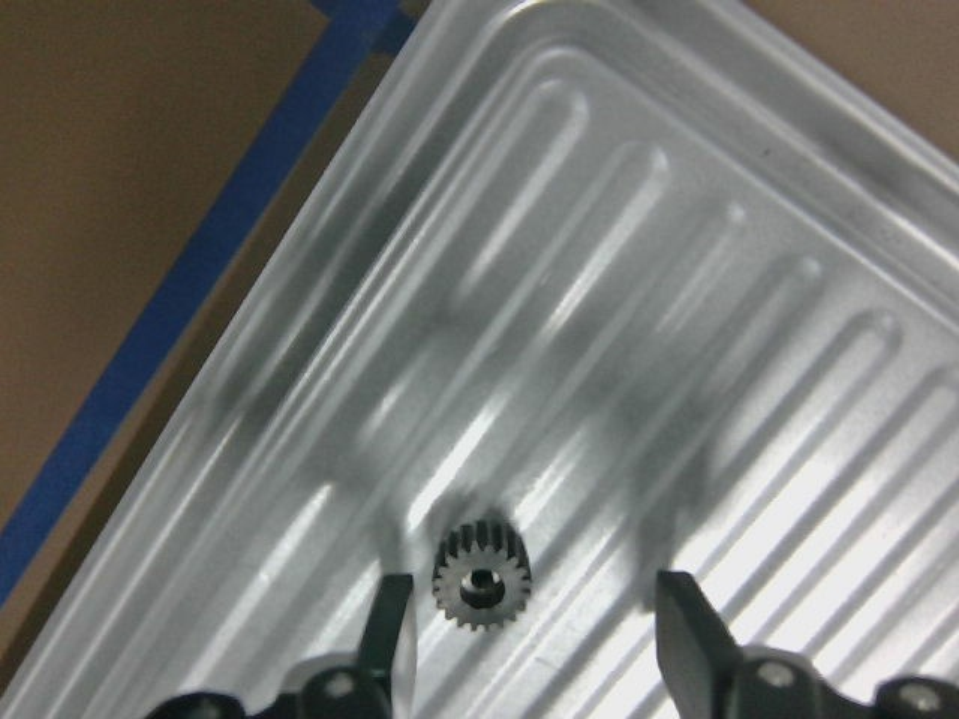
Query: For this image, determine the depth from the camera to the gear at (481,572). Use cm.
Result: 15.1 centimeters.
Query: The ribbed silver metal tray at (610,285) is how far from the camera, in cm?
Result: 14.5 centimeters.
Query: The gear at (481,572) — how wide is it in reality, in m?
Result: 0.021 meters.
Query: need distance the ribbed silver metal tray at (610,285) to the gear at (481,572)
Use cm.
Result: 6.7 centimeters.
